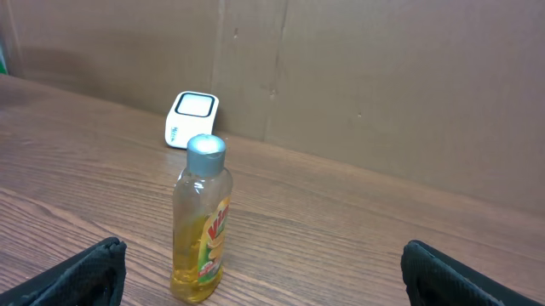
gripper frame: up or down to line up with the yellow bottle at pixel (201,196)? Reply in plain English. It's down in the gripper's frame.
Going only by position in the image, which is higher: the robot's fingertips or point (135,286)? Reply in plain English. The robot's fingertips are higher in the image.
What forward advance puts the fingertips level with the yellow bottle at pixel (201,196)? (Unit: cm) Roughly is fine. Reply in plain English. Roughly 11cm.
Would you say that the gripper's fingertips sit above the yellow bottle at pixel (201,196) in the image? No.
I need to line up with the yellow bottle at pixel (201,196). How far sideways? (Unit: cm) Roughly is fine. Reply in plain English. My estimate is 6cm to the left.
